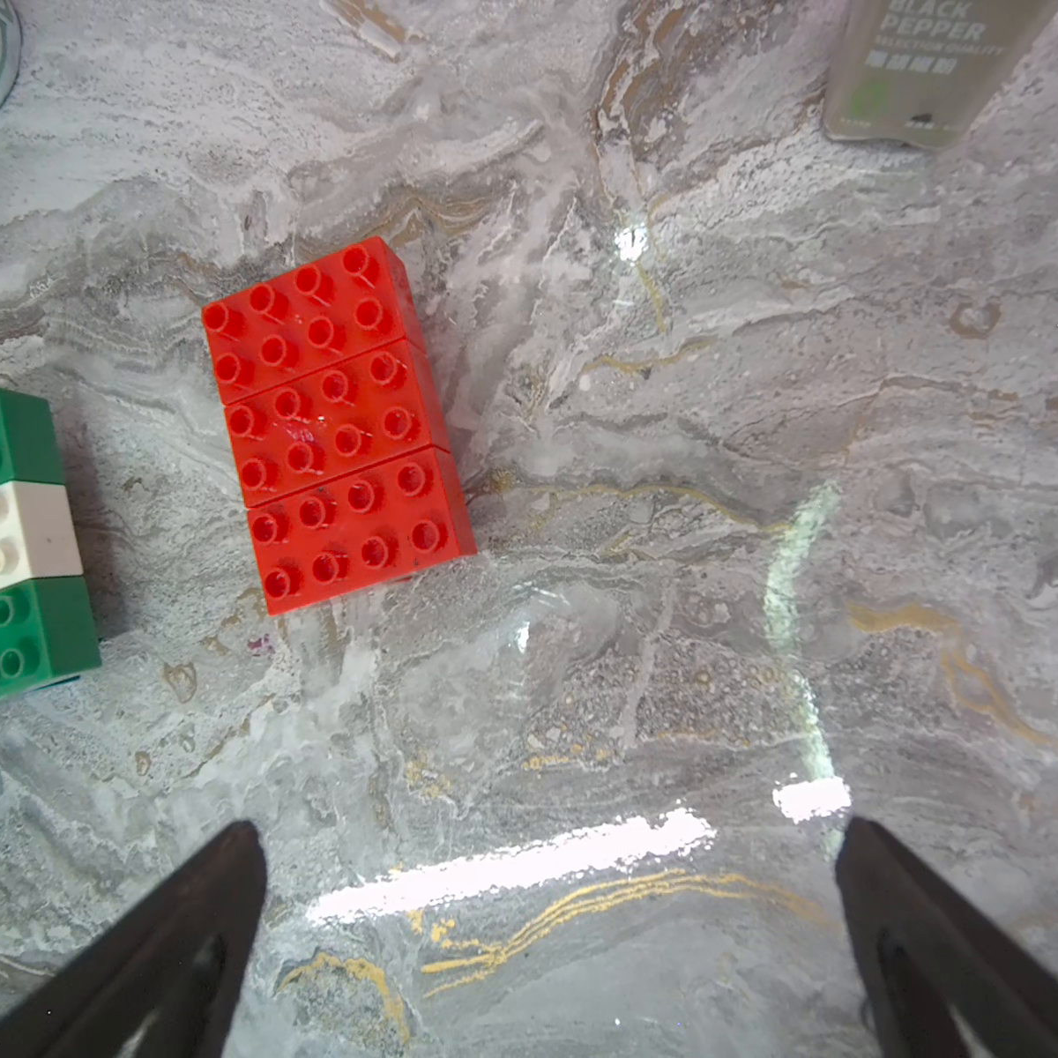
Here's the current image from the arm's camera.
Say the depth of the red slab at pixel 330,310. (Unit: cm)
18.5 centimetres.
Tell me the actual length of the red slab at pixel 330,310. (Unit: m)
0.067 metres.
